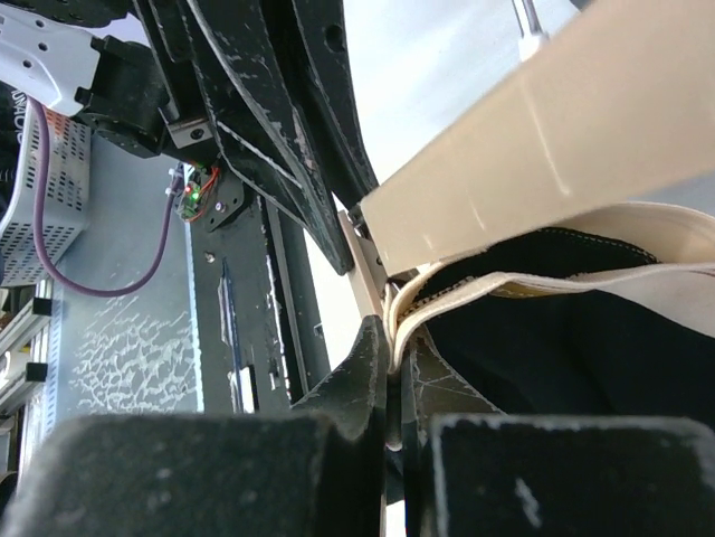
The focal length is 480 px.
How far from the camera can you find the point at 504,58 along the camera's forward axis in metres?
0.328

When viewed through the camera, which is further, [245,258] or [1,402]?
[1,402]

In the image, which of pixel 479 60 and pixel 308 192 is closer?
pixel 308 192

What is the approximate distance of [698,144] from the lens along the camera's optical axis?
0.060m

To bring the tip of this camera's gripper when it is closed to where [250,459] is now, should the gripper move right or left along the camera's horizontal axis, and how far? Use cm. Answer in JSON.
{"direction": "left", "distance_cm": 1.9}

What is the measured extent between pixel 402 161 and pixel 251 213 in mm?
183

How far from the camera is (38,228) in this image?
459 millimetres

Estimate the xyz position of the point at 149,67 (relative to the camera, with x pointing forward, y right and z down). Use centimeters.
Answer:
(44.8, -18.5, -17.9)

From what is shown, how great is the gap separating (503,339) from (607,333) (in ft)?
0.153

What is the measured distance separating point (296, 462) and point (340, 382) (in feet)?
0.197

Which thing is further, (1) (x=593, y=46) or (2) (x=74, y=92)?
(2) (x=74, y=92)

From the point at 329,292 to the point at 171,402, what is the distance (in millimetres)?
230

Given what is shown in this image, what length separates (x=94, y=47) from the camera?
42.0 centimetres

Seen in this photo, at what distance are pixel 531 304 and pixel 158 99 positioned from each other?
1.299ft

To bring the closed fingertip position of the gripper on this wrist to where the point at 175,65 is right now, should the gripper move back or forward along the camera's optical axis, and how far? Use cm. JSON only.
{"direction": "forward", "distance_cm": 3.8}

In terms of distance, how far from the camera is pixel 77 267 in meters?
0.762

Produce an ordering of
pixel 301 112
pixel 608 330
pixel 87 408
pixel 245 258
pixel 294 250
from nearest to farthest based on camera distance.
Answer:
pixel 301 112, pixel 608 330, pixel 294 250, pixel 245 258, pixel 87 408

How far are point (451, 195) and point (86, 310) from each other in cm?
72.2

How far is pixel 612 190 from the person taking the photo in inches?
2.87

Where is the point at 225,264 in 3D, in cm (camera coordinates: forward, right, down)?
(49.4, -13.0, -0.4)

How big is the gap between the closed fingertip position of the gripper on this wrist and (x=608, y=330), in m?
0.114

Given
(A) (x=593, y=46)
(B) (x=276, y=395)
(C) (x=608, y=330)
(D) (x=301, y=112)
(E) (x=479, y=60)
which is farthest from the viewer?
(B) (x=276, y=395)

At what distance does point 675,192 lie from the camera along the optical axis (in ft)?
0.774

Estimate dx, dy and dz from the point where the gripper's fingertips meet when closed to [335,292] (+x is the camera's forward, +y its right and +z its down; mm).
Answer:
(240, -28, 2)

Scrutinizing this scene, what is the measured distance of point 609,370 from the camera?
0.675 feet

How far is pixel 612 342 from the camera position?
0.670ft

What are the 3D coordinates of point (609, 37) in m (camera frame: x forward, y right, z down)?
(0.064, 0.035, -0.032)
